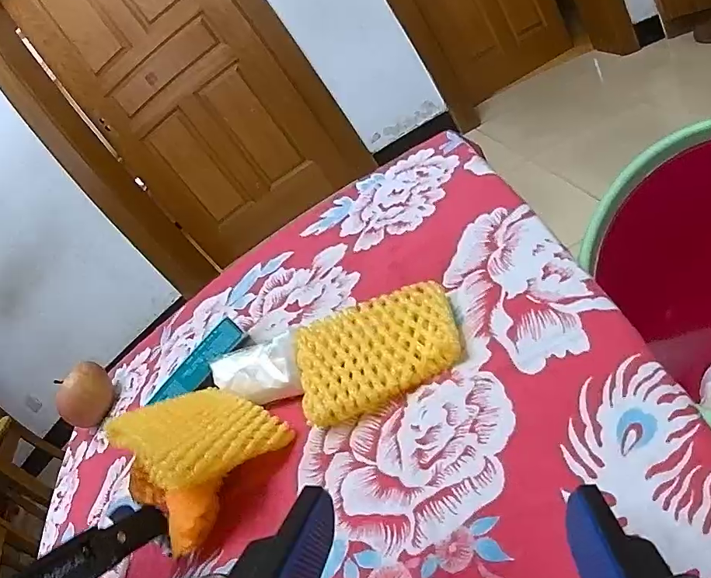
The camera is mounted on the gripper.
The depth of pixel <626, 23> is 1.68 meters.
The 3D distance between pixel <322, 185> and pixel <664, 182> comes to 1.90 meters.
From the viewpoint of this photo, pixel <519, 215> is 0.27 meters away.
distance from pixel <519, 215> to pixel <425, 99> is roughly 1.69 meters
